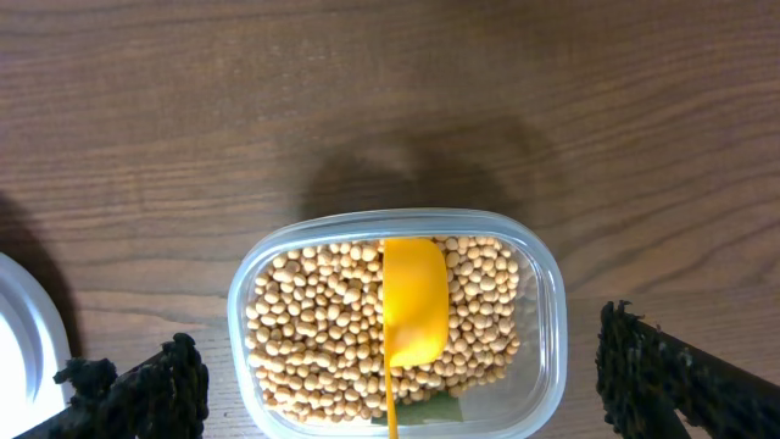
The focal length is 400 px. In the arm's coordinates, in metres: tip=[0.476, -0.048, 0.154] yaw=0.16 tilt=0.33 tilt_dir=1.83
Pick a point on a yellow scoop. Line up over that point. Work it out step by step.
Yellow scoop: at (413, 299)
Where the gripper would land: (394, 267)
Offset right in the image ≈ 0.010 m
Offset up in the image ≈ -0.016 m
Image right, in the arm's axes = (cos(yaw), sin(yaw)) = (cos(0.16), sin(0.16)) = (0.987, 0.159)
Image up, in the arm's axes = (-sin(yaw), cos(yaw)) = (-0.159, 0.987)
Move = offset right × image right + offset up × image up = 0.010 × (0.987, 0.159) + (-0.016) × (-0.159, 0.987) = (0.012, -0.014) m
Target = tip + move = (0.476, -0.048) + (0.012, -0.014) = (0.488, -0.062) m
Distance to move = √(0.012² + (-0.014)²) = 0.018 m
Lined up already (within 0.02 m)? 0.018 < 0.02, so yes
